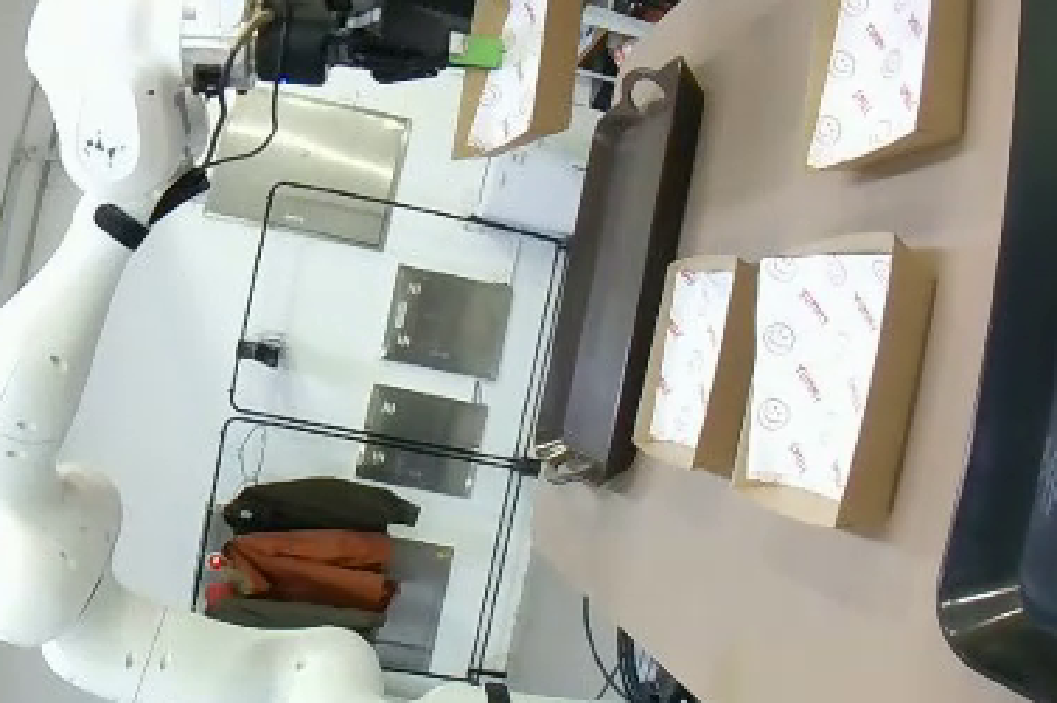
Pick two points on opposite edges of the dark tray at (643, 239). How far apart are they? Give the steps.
Actual size ~ 39.9 cm
Opposite edges: (575, 476), (661, 68)
Size in the image = sqrt((661 - 575)**2 + (476 - 68)**2) = 417 px
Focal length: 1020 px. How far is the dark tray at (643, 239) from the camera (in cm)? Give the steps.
Depth = focal length * actual size / size in the image = 1020 * 39.9 / 417 = 97.6 cm
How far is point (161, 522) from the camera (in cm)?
436.7
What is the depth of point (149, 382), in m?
4.331
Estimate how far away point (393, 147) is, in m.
4.372
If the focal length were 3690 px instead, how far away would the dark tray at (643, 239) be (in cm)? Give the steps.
Depth = focal length * actual size / size in the image = 3690 * 39.9 / 417 = 353.1 cm
